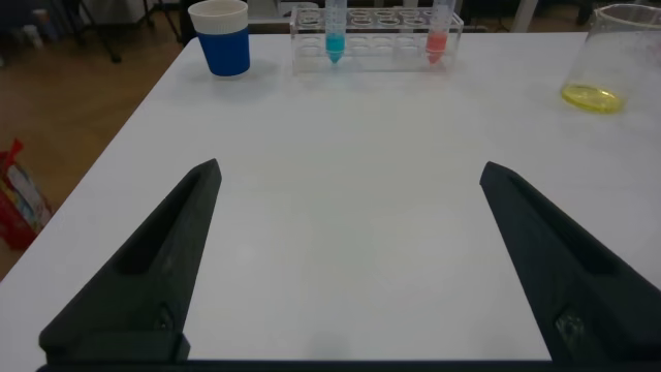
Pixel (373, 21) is 5 cm above the tabletop.
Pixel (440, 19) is 7 cm above the tabletop.
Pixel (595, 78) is 4 cm above the tabletop.
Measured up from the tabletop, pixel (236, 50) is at 4 cm.
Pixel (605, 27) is 10 cm above the tabletop.
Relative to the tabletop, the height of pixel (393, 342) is 0 cm.
